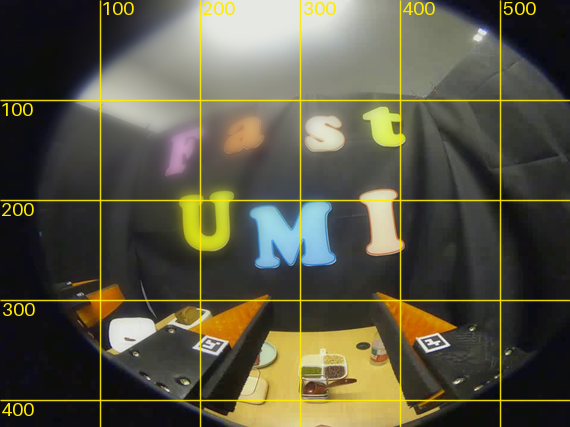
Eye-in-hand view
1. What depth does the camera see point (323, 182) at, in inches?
29.7 inches
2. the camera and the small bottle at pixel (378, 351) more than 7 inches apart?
Yes
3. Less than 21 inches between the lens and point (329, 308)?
No
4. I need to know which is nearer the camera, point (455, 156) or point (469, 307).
Point (469, 307)
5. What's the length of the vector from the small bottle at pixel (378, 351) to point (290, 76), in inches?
105.0 inches
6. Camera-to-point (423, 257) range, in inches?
23.7 inches
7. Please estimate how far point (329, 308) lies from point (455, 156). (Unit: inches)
36.4 inches
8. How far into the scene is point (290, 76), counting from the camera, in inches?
67.8 inches
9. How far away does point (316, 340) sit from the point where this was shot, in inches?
23.0 inches
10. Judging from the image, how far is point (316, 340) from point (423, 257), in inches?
22.7 inches
